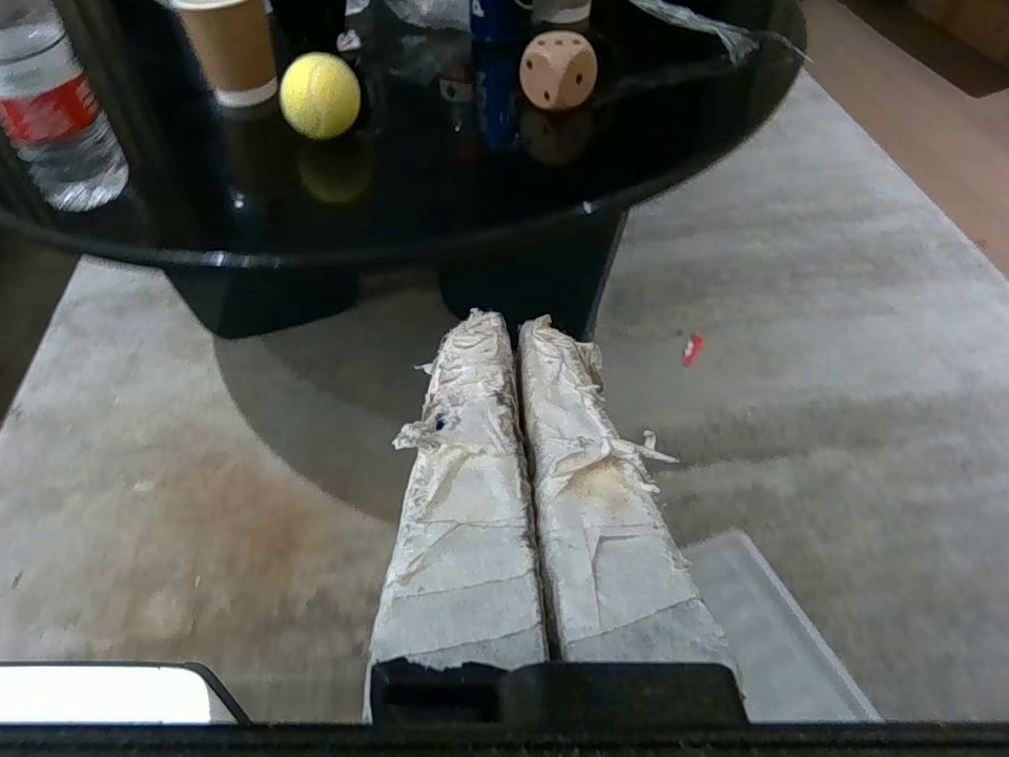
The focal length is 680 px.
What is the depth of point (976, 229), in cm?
112.8
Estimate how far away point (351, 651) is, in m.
0.731
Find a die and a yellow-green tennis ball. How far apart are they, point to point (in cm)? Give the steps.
Die: pixel (560, 54), depth ≈ 57.1 cm
Yellow-green tennis ball: pixel (322, 90), depth ≈ 55.2 cm
Offset across the image ≈ 20.3 cm
Depth offset = 57.1 - 55.2 = 1.9 cm
Total distance = √(offset across the image² + depth offset²) = √(20.3² + 1.9²) = 20.4 cm
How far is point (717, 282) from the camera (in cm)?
107.8
